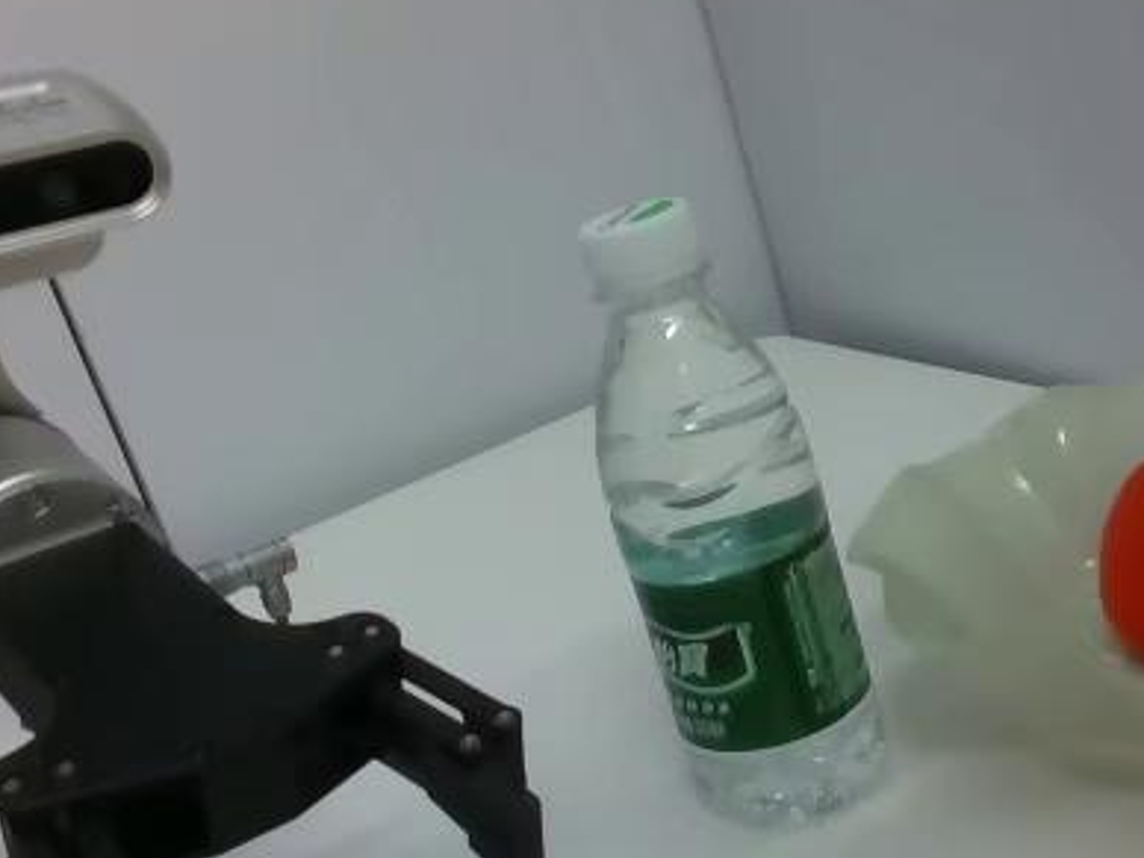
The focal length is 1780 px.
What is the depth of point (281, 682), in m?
0.370
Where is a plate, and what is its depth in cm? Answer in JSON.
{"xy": [1003, 541], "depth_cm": 58.6}
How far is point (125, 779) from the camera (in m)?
0.348
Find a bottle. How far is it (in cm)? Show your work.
Pixel: (738, 573)
Endpoints: (636, 206), (800, 818)
Apparent size = sqrt((800 - 636)^2 + (818 - 206)^2) = 634 px
Real size: about 18.1 cm
Distance from the camera = focal length * real size / apparent size = 1780 * 18.1 / 634 = 50.8 cm
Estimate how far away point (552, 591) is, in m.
0.735
